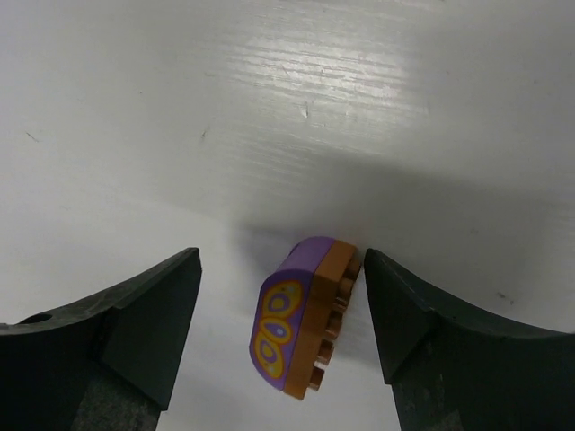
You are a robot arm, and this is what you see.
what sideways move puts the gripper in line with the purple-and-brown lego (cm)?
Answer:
right: 0.8
